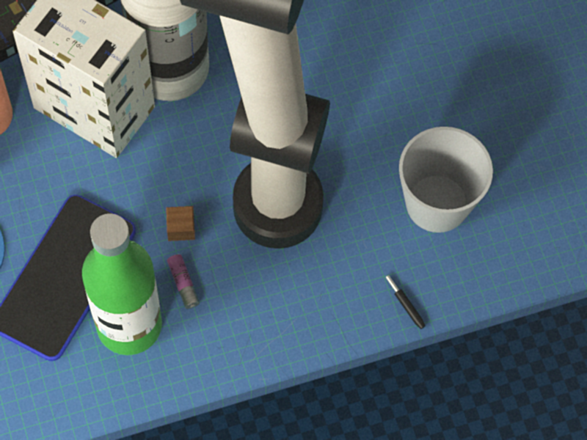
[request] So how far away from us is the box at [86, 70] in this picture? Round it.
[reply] 5 ft or so.
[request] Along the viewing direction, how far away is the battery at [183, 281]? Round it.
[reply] Its depth is about 5 ft.
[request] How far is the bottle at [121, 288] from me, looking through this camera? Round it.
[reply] Somewhere near 5 ft.
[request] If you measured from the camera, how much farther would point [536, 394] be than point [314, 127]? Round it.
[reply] Around 3 ft deeper.
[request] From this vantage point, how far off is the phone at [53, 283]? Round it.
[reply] The camera is 5 ft from the phone at [53, 283].
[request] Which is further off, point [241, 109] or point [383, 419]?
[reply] It would be point [383, 419].
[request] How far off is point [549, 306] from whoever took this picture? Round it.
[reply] 5 ft or so.
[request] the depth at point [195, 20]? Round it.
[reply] It's roughly 5 ft from the lens.
